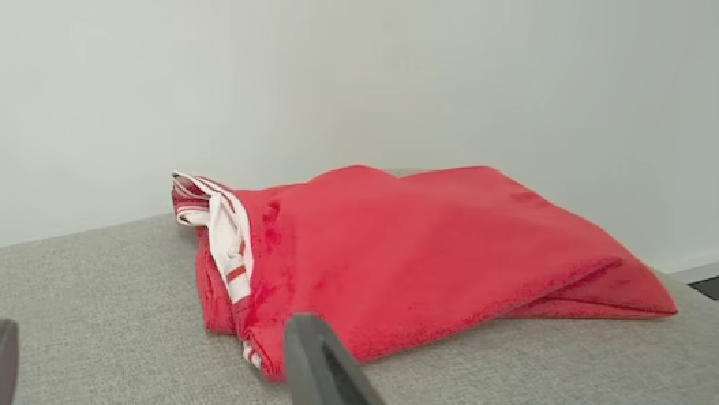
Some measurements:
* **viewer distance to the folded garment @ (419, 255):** 322 mm
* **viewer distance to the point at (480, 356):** 295 mm
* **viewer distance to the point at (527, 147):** 757 mm
